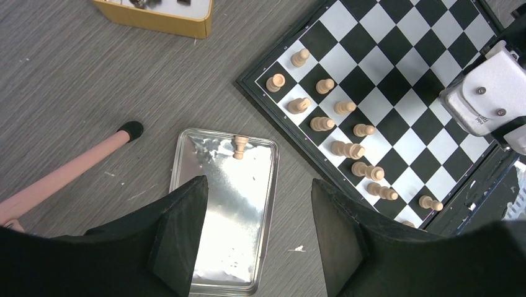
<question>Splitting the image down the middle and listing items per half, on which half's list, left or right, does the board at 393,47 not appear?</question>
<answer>left</answer>
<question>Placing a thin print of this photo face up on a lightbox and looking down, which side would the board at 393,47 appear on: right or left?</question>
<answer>right</answer>
